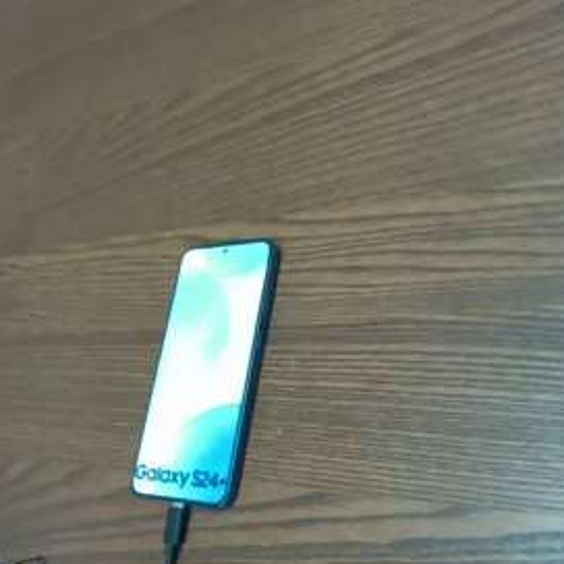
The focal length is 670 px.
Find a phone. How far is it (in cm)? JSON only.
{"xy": [202, 399], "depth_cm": 39.2}
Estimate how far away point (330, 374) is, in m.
0.363
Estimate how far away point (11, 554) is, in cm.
44.1
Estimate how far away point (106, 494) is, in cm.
41.6
